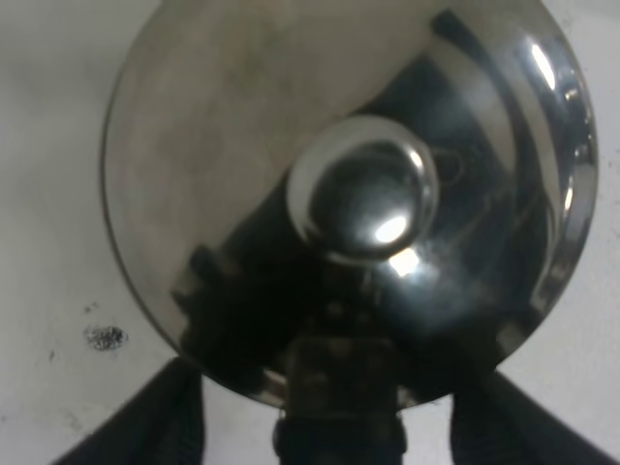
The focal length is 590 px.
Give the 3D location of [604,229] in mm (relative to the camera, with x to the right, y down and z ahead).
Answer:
(92, -2, 188)

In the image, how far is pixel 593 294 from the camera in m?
0.190

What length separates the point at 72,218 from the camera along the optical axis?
0.615ft

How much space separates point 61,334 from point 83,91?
0.077 meters

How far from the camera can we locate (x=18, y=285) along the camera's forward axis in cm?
18.9

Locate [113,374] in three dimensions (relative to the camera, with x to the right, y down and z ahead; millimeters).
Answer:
(-65, 44, 191)

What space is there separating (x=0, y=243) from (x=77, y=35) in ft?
0.229

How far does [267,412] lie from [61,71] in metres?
0.125

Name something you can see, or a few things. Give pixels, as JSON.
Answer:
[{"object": "lid knob", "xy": [363, 189]}, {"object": "handle", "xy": [339, 392]}]

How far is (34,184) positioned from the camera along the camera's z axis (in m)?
0.187

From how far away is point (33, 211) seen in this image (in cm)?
18.7

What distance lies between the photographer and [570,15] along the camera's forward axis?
18.2 cm

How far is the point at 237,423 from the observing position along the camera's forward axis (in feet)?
0.626

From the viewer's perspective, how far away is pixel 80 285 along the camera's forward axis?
0.189 metres

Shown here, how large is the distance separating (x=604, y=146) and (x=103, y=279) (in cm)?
16.3
